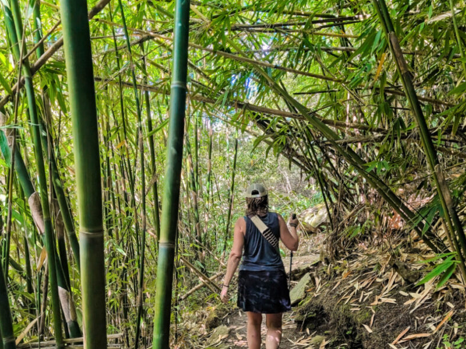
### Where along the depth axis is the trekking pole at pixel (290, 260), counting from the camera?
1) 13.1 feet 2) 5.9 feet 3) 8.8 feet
1

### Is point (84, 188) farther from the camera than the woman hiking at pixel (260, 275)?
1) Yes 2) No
2

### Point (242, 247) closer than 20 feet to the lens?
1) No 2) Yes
2

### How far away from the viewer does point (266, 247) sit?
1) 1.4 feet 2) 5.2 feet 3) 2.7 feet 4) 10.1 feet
4

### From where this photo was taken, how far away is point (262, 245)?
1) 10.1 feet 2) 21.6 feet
1

